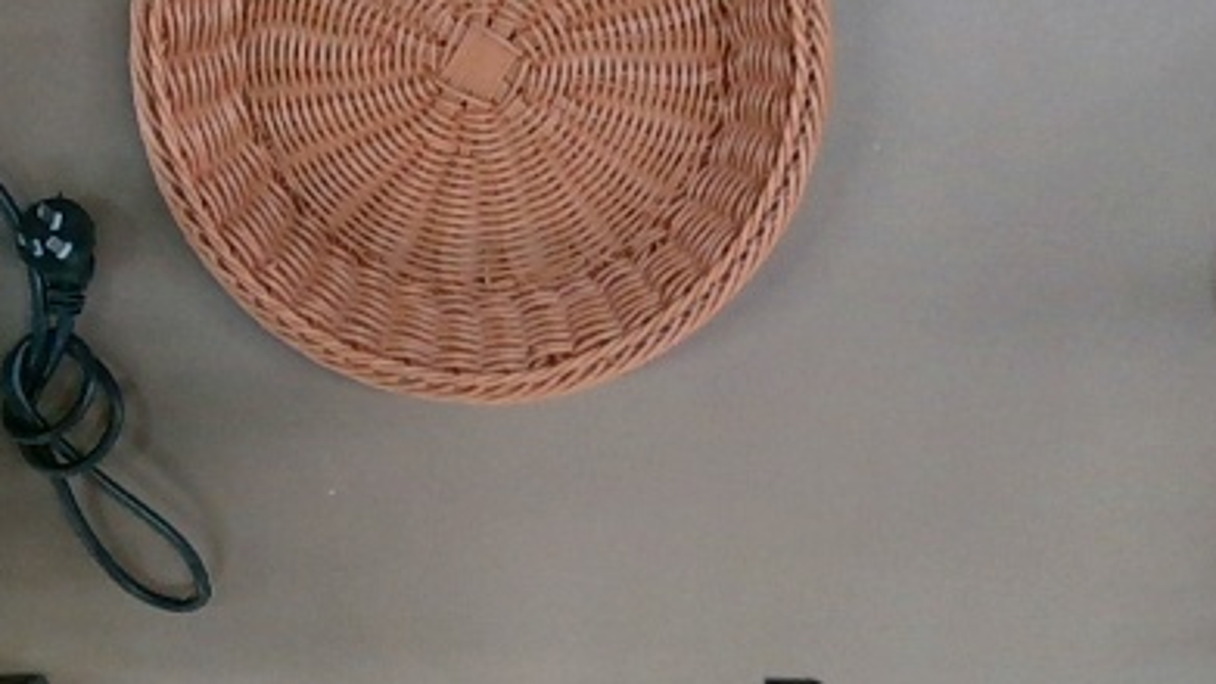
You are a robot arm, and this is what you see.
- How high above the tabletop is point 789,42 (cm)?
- ~4.8 cm
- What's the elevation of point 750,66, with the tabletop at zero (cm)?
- ~2.7 cm
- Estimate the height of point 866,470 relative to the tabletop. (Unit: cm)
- ~0.0 cm
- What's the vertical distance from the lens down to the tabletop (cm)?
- ~56.4 cm
